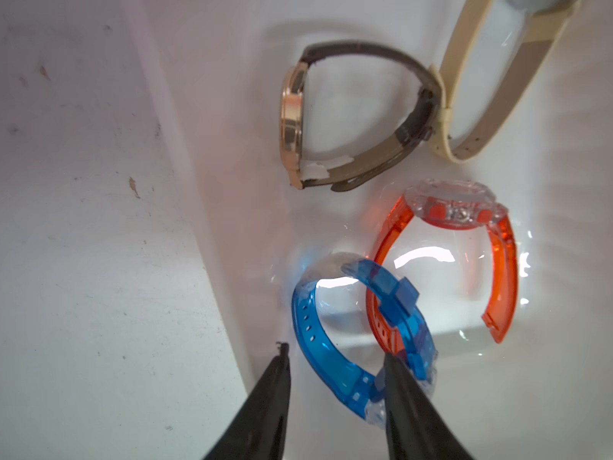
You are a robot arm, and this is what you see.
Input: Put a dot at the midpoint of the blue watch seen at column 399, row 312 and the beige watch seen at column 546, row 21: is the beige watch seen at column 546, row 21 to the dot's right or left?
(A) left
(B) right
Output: (B)
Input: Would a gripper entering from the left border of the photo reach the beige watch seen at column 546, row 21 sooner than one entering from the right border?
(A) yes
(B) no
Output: (B)
